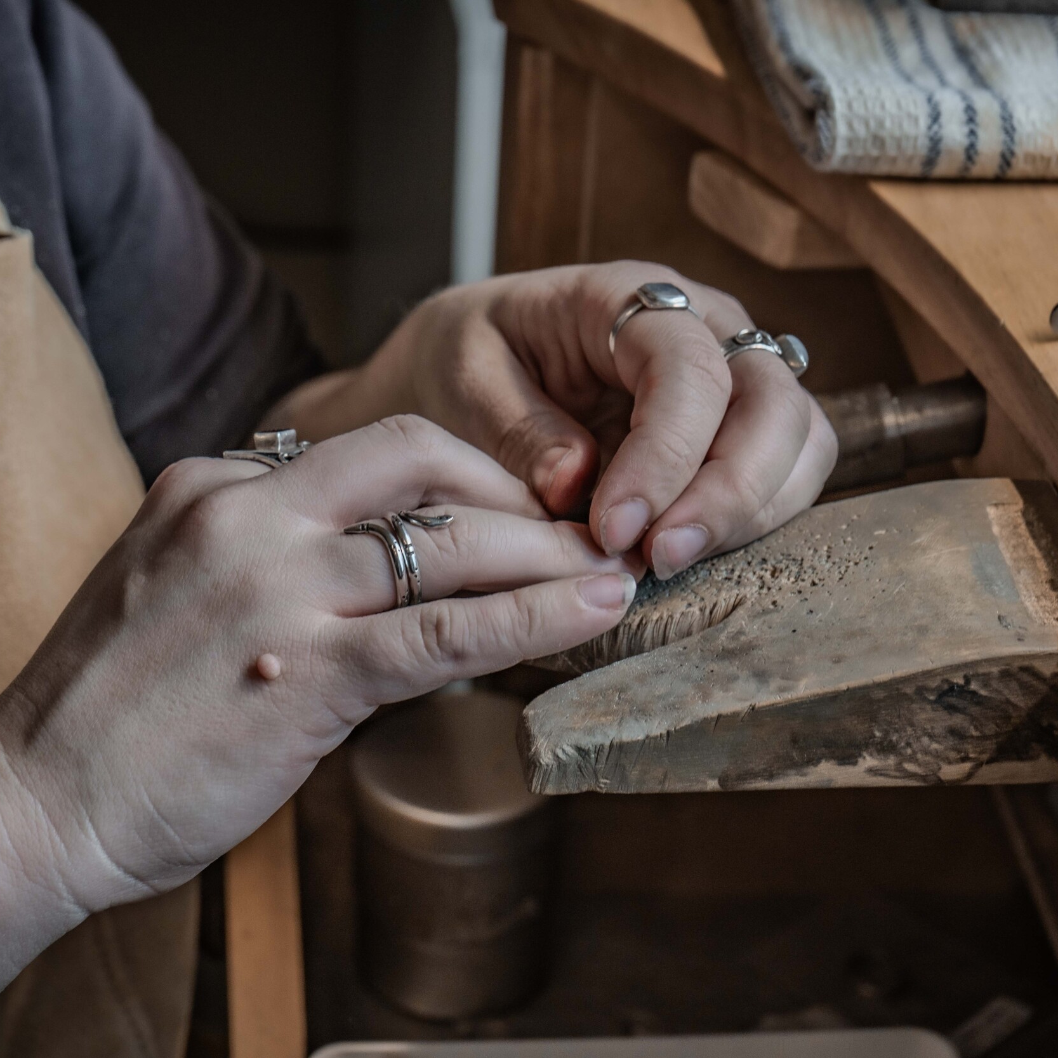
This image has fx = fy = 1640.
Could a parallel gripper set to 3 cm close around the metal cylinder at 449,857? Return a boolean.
False
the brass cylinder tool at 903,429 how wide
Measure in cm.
2.0 cm.
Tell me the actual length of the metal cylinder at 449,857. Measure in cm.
10.2 cm.
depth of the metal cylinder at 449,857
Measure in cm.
50.4 cm.
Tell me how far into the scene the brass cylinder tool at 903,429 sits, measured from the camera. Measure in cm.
36.3 cm.
